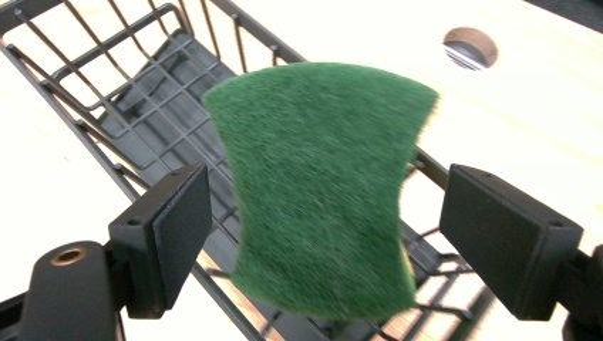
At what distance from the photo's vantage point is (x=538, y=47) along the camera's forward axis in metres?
0.274

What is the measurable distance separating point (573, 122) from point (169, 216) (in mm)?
310

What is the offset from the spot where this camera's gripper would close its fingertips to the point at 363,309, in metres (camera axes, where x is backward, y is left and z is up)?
(0.000, -0.014, -0.044)

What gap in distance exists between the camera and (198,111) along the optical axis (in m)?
0.207

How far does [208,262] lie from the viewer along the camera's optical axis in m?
0.189

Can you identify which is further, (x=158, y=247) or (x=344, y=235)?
(x=344, y=235)

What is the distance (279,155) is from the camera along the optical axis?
104 mm

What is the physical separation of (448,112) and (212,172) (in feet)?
0.616

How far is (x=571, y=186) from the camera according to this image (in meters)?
0.227

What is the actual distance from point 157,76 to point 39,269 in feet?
0.614

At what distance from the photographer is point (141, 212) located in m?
0.067

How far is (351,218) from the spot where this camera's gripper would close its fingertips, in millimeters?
15

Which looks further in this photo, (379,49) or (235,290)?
(379,49)

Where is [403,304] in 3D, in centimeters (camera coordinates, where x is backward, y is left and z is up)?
(-11.2, -3.7, -4.9)

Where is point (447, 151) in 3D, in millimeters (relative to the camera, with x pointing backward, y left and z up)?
(-234, -111, 14)

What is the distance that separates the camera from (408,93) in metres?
0.099

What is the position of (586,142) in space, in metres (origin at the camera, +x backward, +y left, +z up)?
(-0.241, -0.224, 0.022)

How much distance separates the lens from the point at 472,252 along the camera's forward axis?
84 millimetres

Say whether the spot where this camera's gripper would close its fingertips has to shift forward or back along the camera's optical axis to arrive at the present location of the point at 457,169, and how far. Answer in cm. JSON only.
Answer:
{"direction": "back", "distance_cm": 2.2}

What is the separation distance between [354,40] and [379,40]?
0.022 meters

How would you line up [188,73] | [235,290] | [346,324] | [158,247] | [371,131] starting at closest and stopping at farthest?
[158,247], [371,131], [346,324], [235,290], [188,73]

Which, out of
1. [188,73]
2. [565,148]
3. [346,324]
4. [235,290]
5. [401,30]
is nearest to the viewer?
[346,324]

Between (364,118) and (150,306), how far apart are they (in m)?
0.078

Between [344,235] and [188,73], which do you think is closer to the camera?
[344,235]

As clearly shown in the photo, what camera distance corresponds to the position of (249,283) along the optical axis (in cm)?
12.0

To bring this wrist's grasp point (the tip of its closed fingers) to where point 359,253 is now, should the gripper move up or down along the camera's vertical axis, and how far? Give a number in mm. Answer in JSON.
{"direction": "down", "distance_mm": 23}

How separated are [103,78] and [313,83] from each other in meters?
0.228
